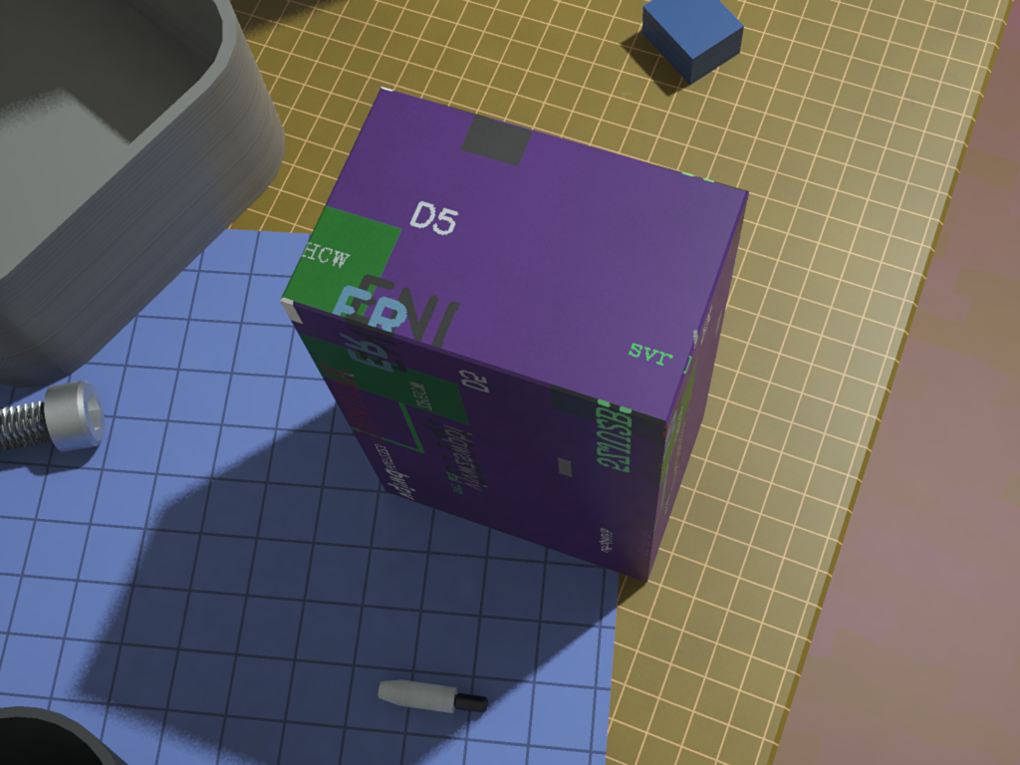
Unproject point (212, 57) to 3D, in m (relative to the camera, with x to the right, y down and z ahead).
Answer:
(-0.120, -0.132, 0.523)

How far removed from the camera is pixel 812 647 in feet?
3.711

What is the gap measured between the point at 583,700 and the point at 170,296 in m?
0.222

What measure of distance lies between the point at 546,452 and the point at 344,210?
8.5 centimetres

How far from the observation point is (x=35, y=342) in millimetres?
464

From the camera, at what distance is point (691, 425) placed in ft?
1.330

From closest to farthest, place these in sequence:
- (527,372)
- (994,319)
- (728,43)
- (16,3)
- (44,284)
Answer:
(527,372), (44,284), (728,43), (16,3), (994,319)

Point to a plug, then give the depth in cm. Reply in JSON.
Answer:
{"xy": [430, 696], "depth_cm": 43.2}

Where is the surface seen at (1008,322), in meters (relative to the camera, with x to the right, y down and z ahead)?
(0.475, -0.057, 1.229)

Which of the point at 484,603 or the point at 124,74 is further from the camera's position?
the point at 124,74

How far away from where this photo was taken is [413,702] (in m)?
0.433

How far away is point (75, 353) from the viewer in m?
0.486

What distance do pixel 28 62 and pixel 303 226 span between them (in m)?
0.147

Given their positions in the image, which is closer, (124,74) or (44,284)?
(44,284)

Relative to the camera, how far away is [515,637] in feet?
1.462

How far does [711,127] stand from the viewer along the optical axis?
1.689 ft

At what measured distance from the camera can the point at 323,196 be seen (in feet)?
1.692

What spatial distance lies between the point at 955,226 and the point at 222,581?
1000 millimetres
